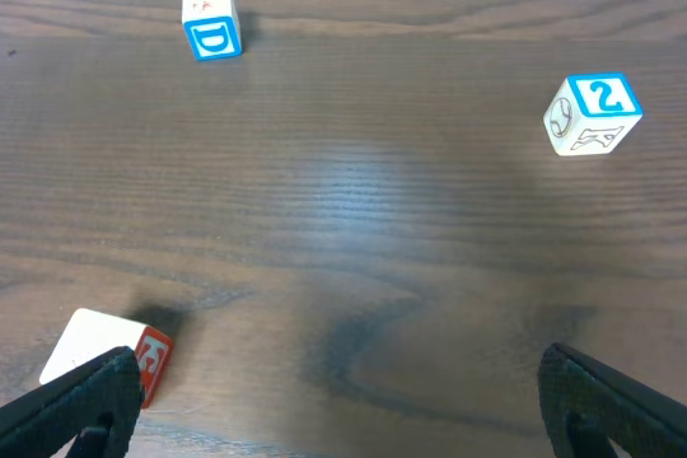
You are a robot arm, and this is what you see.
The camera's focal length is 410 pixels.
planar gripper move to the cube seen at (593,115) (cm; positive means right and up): 13, 4
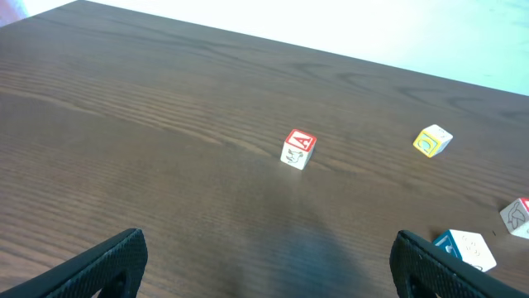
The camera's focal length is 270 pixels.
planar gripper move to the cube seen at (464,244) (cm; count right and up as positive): 18, -11
